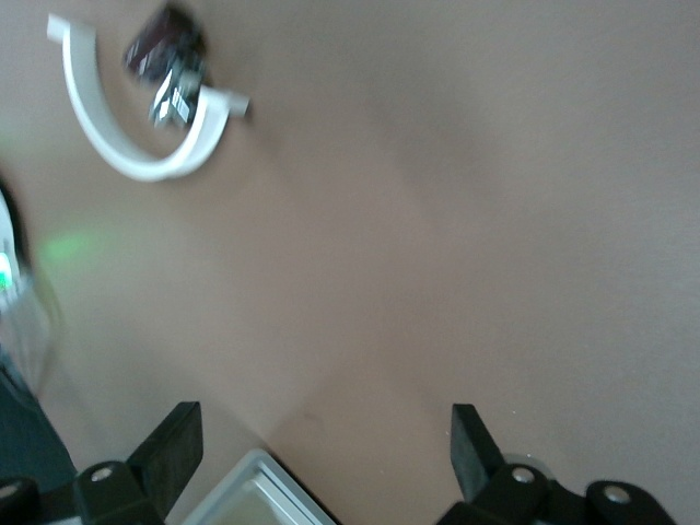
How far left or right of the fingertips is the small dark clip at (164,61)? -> left 13.0 centimeters
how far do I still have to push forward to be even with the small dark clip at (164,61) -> 16.6 centimeters
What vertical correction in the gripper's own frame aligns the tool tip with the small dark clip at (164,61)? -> up 20.1 centimeters
